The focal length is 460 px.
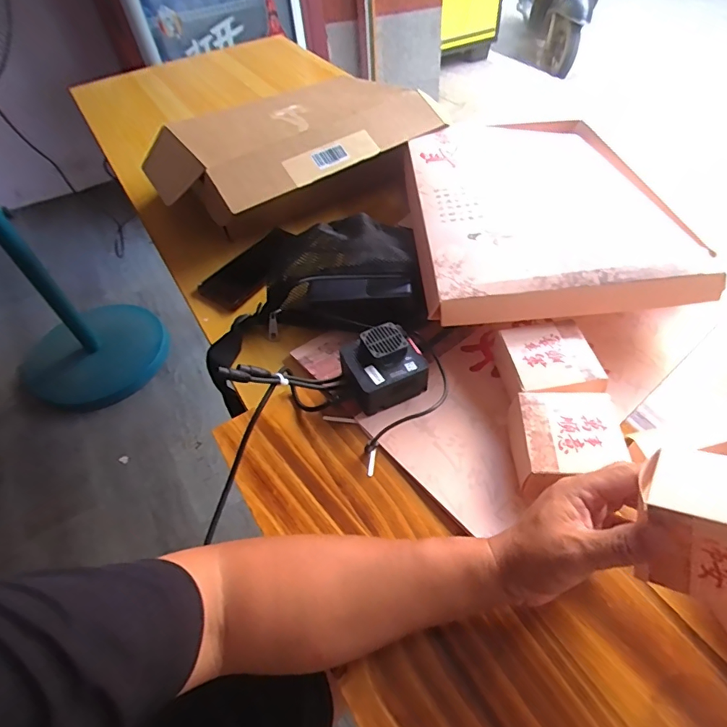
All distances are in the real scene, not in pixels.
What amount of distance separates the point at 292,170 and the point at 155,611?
543mm

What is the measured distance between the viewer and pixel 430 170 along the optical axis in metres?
0.628

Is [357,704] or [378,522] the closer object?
[357,704]

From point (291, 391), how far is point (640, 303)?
0.390 metres

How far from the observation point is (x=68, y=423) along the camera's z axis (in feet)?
5.008

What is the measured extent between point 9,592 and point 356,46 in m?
2.516

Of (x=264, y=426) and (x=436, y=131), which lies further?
(x=436, y=131)

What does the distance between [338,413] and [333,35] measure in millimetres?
2263

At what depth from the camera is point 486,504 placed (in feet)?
1.358

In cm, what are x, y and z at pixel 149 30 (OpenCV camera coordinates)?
(-66.1, -103.4, 147.6)

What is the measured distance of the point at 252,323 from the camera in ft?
1.939

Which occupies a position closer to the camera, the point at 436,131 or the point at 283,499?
the point at 283,499

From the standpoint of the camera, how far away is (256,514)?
1.444 ft

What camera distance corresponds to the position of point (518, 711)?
0.323m

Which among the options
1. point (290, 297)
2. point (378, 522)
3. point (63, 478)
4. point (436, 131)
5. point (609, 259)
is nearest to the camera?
point (378, 522)

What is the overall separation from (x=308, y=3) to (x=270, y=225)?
6.700 feet

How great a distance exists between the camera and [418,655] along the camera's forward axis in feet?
1.149

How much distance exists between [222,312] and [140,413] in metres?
1.107

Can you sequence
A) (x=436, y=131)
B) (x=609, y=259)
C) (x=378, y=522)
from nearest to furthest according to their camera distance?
(x=378, y=522) → (x=609, y=259) → (x=436, y=131)

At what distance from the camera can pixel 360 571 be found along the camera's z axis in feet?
1.075

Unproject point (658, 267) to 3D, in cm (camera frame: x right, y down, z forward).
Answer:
(31.0, -10.1, 46.7)

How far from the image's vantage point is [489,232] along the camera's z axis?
0.533 meters

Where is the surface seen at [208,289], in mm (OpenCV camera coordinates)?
(-223, -107, 678)
